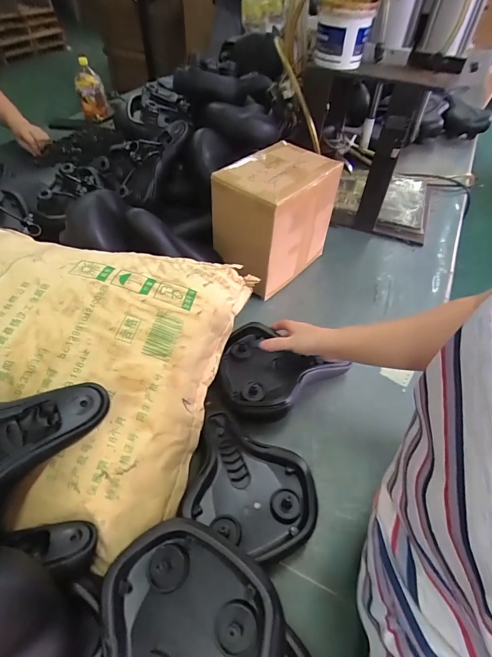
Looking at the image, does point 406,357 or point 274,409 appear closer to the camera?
point 406,357

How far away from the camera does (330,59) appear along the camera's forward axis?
2.476ft

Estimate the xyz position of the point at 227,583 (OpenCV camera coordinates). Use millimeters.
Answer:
(-19, 268, 384)

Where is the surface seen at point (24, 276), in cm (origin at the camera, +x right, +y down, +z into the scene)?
(-29.8, -7.0, 48.7)

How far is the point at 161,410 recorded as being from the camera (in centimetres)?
47.1

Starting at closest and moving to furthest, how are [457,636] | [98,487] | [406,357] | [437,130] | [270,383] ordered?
[457,636]
[98,487]
[406,357]
[270,383]
[437,130]

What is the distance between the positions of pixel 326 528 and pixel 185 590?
232 millimetres

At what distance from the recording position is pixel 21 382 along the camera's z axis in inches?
16.55

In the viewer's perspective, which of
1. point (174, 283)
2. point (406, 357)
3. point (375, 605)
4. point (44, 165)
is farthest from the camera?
point (44, 165)

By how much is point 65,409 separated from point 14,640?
7.26 inches

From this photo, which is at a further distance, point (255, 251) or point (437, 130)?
point (437, 130)

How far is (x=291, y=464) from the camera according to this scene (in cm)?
52.0

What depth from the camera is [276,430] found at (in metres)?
0.625

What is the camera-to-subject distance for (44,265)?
1.687 feet

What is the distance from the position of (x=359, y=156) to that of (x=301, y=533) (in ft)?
3.651

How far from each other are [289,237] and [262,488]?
1.566ft

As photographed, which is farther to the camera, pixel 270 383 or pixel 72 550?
pixel 270 383

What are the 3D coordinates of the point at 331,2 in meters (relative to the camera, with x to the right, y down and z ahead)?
(0.175, -0.666, 0.729)

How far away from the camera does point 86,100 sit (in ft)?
4.257

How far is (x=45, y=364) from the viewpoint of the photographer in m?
0.431

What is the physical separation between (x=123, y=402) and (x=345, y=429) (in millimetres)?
379

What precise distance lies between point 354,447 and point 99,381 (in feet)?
1.370

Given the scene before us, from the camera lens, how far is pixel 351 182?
112.0cm
